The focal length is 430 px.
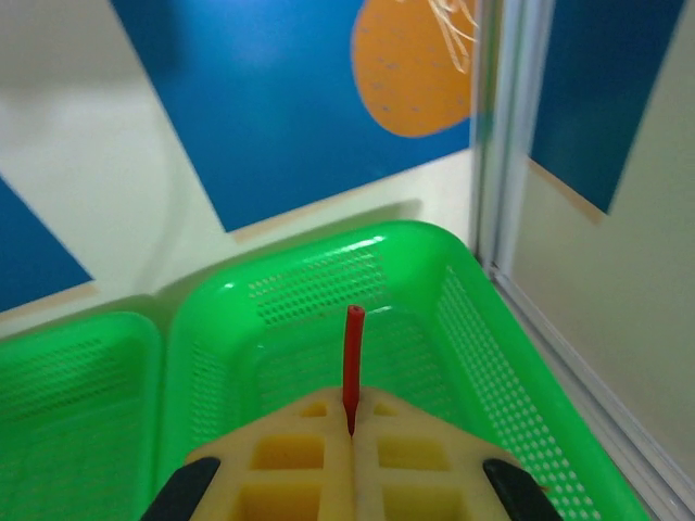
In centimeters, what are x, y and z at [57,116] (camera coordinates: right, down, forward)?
(-19.6, -9.8, 28.8)

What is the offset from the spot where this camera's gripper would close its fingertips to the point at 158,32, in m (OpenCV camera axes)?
(-0.123, -0.182, 0.180)

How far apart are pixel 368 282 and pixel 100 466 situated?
11.85 inches

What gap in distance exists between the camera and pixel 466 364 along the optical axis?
37.3 centimetres

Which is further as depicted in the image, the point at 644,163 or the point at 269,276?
the point at 269,276

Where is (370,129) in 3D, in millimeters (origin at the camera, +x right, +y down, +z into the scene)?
(22, -115, 373)

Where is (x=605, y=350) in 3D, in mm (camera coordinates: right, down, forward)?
(240, 83, 390)

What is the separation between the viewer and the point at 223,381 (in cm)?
38.4

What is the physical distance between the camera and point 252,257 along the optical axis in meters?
0.421

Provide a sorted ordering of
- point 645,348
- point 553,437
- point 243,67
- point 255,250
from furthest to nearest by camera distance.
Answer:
point 255,250
point 645,348
point 243,67
point 553,437

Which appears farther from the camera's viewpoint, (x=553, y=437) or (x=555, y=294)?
(x=555, y=294)

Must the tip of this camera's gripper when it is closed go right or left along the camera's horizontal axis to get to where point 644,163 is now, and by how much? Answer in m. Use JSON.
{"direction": "right", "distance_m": 0.200}

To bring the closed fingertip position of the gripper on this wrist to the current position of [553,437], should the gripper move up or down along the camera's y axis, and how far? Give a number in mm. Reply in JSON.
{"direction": "down", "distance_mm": 78}

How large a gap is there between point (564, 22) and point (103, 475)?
0.529 meters

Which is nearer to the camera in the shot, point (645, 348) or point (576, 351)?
point (645, 348)

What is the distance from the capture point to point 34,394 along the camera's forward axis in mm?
406

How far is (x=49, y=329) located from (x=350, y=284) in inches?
11.02

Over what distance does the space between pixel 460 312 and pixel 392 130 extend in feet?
0.561

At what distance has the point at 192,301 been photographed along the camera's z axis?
15.06 inches

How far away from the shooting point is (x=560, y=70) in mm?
325

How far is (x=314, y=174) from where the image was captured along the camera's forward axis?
38.4 centimetres

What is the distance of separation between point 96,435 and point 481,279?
15.26 inches

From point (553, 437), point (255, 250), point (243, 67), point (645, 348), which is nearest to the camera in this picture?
point (553, 437)

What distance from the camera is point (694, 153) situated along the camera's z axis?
0.251 m

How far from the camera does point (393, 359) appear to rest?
1.348ft

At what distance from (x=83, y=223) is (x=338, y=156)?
8.60 inches

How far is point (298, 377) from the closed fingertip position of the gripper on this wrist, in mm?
335
